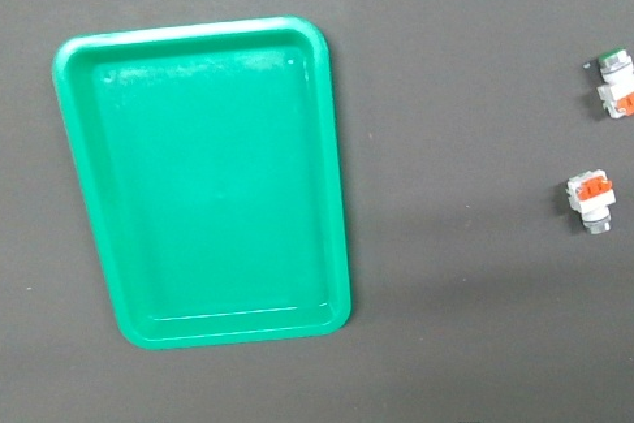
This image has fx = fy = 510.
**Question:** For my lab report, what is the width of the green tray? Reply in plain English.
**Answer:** The green tray is roughly 0.261 m across.

